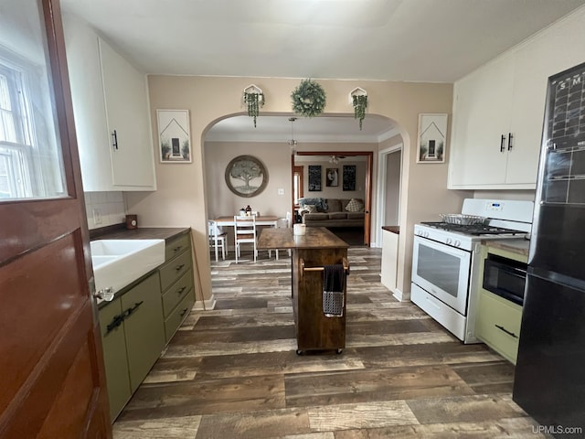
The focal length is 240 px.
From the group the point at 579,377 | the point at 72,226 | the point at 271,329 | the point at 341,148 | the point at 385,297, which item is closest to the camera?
the point at 72,226

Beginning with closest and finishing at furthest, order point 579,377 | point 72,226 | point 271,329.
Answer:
point 72,226
point 579,377
point 271,329

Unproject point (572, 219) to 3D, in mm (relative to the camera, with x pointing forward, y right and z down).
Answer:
(1086, 1256, 2)

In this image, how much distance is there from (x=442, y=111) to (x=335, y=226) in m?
4.73

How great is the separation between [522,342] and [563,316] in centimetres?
30

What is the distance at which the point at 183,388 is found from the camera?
5.24ft

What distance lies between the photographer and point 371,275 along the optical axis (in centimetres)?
356

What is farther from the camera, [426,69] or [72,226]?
[426,69]

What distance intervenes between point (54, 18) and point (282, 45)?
58.4 inches

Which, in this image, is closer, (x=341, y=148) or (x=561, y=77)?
(x=561, y=77)

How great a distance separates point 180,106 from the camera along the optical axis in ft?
7.75

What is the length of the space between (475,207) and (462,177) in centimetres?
34

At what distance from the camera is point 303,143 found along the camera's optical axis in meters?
4.96

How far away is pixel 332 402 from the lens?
148 cm

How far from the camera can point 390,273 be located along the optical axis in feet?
9.84

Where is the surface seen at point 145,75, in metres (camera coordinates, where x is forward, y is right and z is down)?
(2.30, -1.39, -1.37)

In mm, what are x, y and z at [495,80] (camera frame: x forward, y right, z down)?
(2090, 1755, -1195)

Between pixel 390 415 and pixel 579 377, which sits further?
pixel 390 415

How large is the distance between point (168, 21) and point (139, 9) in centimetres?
16

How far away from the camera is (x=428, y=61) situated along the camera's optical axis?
212cm

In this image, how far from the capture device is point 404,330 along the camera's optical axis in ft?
7.23

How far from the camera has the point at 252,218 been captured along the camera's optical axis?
4250 mm

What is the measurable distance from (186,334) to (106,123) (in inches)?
71.4
